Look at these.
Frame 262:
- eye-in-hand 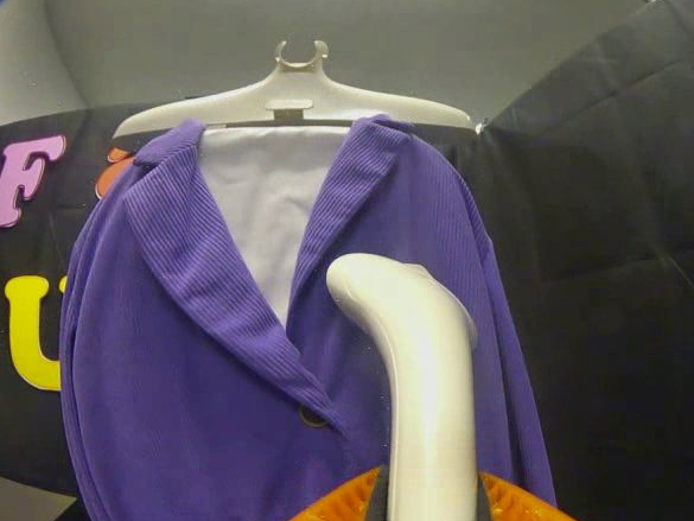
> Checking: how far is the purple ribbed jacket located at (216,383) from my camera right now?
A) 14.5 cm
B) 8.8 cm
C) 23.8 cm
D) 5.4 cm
C
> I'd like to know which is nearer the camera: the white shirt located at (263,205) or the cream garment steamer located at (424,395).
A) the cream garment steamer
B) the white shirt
A
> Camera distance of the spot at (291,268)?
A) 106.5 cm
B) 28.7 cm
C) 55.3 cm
B
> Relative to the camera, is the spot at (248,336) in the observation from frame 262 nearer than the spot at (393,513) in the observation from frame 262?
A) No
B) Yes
A
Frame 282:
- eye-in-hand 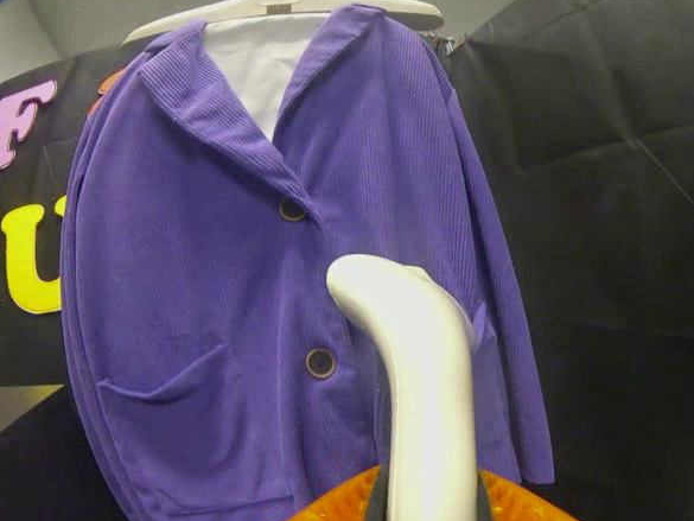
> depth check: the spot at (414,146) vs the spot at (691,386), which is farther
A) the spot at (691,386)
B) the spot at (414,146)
A
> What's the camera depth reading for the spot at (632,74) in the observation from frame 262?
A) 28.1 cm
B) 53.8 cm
B
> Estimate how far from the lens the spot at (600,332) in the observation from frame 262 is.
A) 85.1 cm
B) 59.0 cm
B
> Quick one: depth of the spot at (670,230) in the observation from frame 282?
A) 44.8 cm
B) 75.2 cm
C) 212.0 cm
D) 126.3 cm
A
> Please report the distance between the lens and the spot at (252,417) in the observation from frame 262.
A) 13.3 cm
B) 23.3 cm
B
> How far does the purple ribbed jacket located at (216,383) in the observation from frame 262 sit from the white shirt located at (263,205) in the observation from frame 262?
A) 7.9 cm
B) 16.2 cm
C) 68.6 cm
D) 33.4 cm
B
